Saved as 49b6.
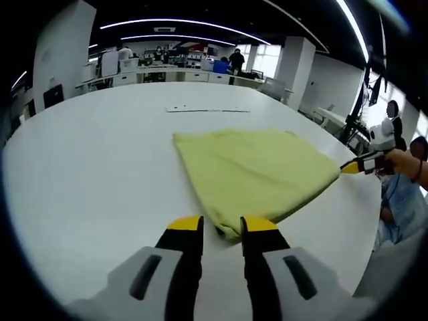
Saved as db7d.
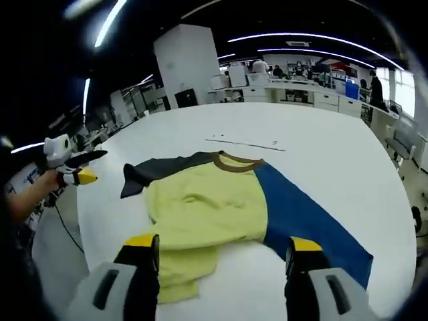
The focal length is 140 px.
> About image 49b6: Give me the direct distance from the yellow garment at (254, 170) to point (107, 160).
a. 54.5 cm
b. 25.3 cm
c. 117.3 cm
b
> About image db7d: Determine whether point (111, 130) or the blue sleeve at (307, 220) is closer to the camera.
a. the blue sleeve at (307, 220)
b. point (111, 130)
a
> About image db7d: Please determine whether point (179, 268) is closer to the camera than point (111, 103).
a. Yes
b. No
a
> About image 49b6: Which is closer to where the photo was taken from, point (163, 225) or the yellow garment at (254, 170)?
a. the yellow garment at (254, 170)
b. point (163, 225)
b
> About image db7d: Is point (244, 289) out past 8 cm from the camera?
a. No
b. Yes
b
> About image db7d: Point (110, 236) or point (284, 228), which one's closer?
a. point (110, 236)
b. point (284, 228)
b
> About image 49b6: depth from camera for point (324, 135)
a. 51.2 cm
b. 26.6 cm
a
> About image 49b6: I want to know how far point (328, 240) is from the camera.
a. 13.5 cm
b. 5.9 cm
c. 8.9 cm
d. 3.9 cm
a
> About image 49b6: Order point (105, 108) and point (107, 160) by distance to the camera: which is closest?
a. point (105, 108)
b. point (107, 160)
b
